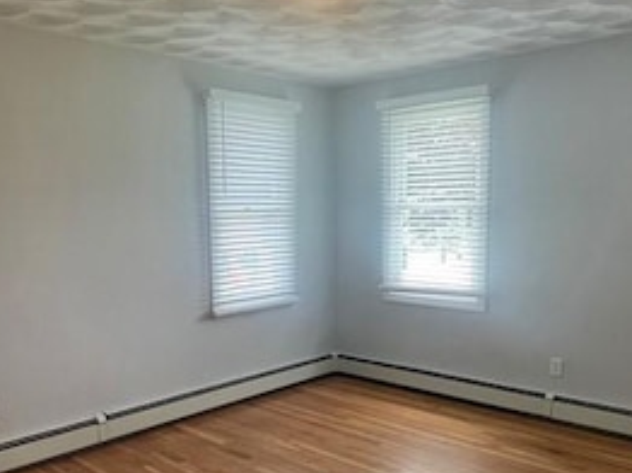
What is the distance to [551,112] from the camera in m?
4.02

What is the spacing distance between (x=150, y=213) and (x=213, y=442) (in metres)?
1.46

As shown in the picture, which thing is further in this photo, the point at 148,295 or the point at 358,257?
the point at 358,257

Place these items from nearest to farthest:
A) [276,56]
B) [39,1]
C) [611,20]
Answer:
[39,1], [611,20], [276,56]

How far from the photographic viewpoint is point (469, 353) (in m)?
4.44

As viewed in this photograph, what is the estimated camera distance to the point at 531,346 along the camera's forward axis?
414 cm

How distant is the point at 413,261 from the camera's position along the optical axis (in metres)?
4.76

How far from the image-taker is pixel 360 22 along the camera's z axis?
10.9 ft

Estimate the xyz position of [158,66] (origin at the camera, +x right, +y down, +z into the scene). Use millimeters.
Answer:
(-989, -1036, 3924)

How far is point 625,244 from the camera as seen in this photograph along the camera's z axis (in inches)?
148

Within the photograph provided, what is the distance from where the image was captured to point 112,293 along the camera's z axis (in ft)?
12.2

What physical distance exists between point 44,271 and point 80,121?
0.87 meters

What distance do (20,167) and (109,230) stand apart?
63 cm

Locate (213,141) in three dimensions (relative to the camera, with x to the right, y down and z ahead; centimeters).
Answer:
(-70, -62, 422)

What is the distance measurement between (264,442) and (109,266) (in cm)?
140

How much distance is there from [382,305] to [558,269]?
1398 millimetres

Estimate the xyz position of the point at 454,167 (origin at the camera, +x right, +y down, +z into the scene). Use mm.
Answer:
(941, -457, 4471)

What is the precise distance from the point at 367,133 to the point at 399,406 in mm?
2055

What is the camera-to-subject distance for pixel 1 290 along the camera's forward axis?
10.6ft

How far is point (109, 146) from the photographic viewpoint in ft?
12.1

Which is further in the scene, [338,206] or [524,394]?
[338,206]

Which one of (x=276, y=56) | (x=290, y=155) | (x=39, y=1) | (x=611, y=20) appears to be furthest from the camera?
(x=290, y=155)

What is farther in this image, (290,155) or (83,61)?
(290,155)
